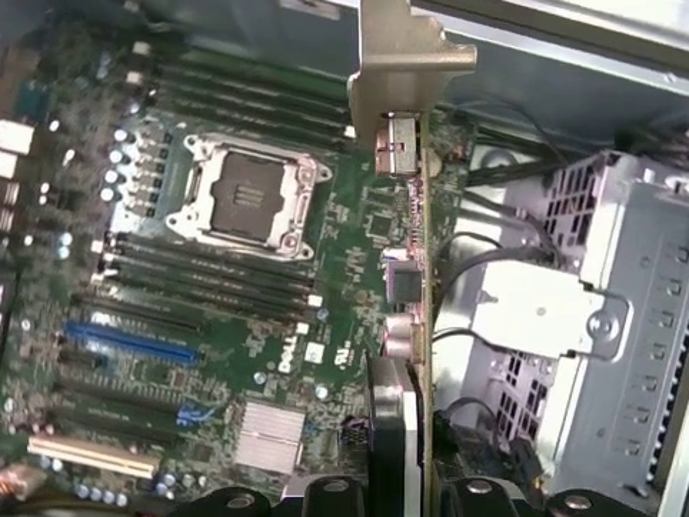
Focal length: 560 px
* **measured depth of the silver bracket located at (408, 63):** 0.124 m
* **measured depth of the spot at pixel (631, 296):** 0.310 m
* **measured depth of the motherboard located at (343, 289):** 0.392 m
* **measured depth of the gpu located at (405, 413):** 0.130 m
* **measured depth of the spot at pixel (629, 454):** 0.311 m
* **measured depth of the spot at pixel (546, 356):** 0.329 m
